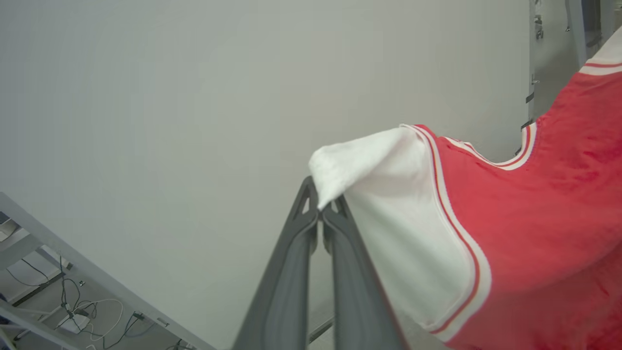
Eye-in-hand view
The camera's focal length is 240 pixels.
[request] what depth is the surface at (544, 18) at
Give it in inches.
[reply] 21.2 inches.
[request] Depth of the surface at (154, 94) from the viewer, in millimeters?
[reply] 312 millimeters.
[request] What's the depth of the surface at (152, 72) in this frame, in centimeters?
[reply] 30.4 centimeters.
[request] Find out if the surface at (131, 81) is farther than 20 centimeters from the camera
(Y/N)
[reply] Y.
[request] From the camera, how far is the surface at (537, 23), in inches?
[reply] 21.3 inches.
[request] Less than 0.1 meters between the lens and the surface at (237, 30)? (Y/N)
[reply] N.
